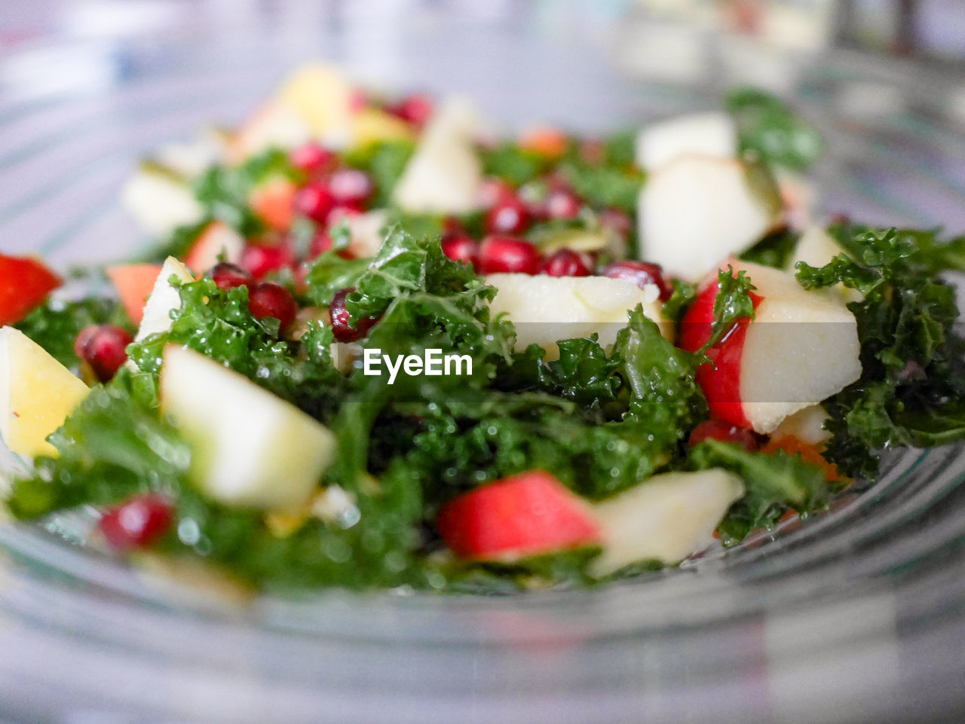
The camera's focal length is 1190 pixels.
To grasp the apple chunk at (774, 350), what opening width is needed?
(a) 1 cm
(b) 4 cm
(c) 2 cm
c
Which one is farther, camera-wise: the red apple skin at (517, 519) or the diced apple piece at (569, 307)?
(a) the red apple skin
(b) the diced apple piece
b
Depth to the green leafy vegetable at (761, 485), please.
(a) 65 cm
(b) 25 cm
(c) 40 cm
(d) 15 cm
d
Out of the pomegranate seed at (136, 521) and the apple chunk at (774, 350), which one is the farther away?
(a) the apple chunk
(b) the pomegranate seed
a
In three-dimensional space, how far apart are the apple chunk at (774, 350) and the pomegranate seed at (136, 521)?
(a) 8 cm
(b) 4 cm
a
Estimate the camera's range to the curly kale leaf at (245, 346).
(a) 8 cm
(b) 16 cm
b
